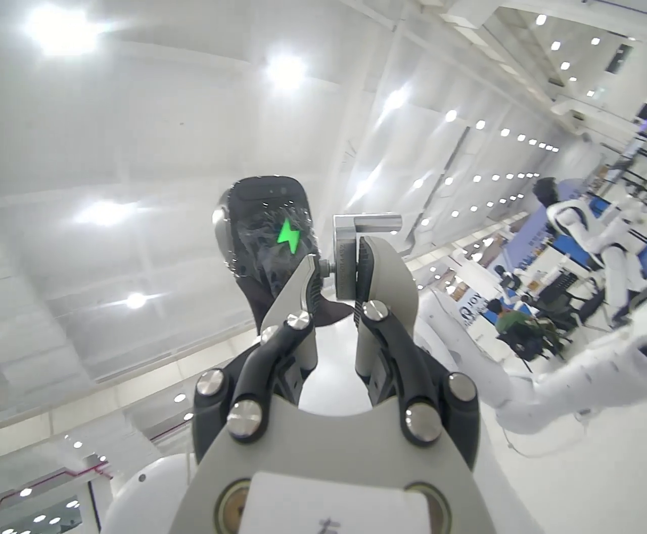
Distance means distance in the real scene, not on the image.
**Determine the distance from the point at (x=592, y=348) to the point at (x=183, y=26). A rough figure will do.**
401 centimetres

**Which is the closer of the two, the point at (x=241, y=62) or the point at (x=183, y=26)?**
the point at (x=183, y=26)

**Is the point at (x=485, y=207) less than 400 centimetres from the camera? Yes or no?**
no

